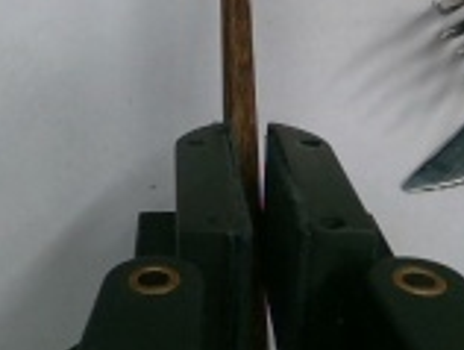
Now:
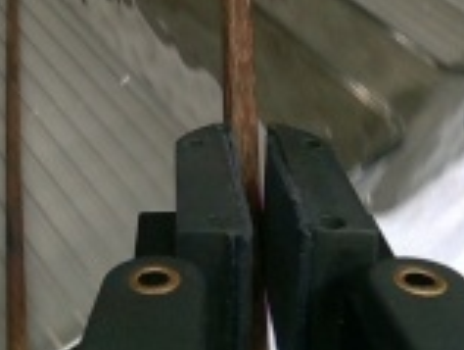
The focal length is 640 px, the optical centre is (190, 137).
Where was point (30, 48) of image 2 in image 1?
out of view
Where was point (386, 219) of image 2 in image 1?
out of view
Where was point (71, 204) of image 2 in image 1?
out of view
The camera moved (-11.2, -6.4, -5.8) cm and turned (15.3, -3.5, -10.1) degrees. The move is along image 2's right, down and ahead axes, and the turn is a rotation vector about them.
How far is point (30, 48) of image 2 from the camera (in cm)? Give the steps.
Same point in image 1: out of view, so can't triangulate
Estimated depth ≈ 28.1 cm
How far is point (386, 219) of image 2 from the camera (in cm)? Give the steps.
Same point in image 1: out of view, so can't triangulate
Estimated depth ≈ 24.7 cm
